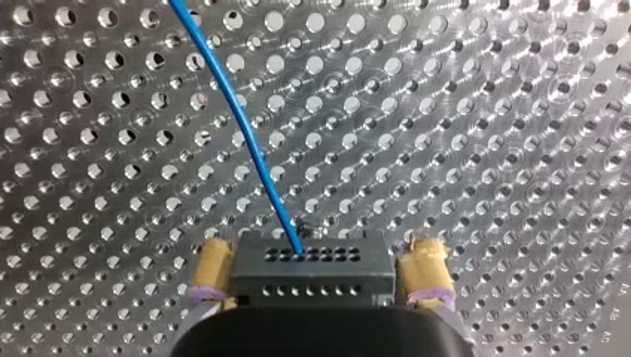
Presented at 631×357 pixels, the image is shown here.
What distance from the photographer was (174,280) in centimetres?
28.0

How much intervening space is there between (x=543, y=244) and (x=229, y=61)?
0.713 ft

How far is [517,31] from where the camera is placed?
227 millimetres

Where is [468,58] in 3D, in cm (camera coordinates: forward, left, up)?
(23.2, -7.8, 6.8)

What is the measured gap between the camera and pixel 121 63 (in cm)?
22.9

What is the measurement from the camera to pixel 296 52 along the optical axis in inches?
8.91

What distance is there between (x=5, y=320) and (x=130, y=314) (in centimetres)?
7.9

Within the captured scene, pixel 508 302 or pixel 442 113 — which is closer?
pixel 442 113

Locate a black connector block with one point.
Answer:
[308,271]

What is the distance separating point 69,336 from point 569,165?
32.9 cm

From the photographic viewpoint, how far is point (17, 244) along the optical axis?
0.868ft

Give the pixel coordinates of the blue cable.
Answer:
[252,142]

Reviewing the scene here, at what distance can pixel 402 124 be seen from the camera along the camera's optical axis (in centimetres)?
24.6

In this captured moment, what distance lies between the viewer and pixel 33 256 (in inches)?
10.56

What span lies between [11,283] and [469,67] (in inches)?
11.64

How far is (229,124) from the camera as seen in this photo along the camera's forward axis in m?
0.241

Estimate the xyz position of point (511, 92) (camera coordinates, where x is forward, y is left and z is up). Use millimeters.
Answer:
(240, -104, 52)

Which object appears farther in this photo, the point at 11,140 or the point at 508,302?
the point at 508,302
